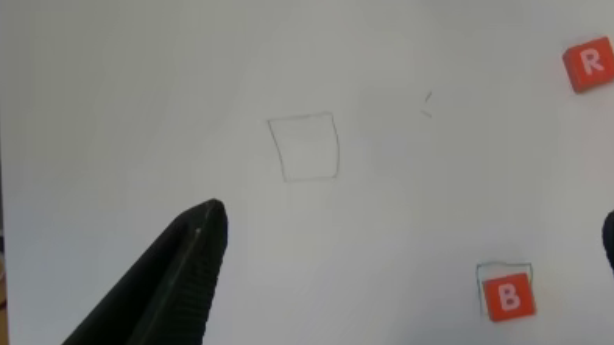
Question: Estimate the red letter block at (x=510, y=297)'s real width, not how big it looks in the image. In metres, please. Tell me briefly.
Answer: About 0.032 m, judging by the image.

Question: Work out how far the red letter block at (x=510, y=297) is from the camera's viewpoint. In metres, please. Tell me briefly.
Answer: The depth is 0.349 m.

